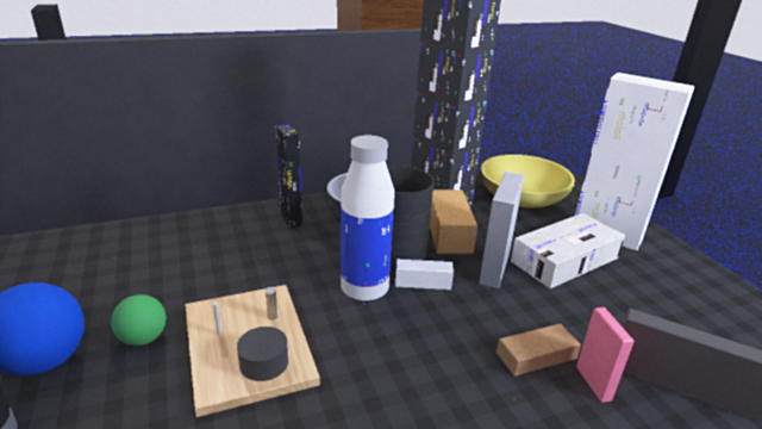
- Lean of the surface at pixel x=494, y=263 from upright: 0°
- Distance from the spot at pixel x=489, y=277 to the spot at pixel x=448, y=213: 3.5 inches
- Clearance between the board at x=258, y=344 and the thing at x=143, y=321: 0.7 inches
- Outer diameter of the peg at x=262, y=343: 1.5 inches
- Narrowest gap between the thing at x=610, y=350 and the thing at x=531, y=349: 0.3 inches
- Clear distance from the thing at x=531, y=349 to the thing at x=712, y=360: 1.0 inches
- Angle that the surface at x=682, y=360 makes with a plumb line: 0°
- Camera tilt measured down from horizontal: 30°
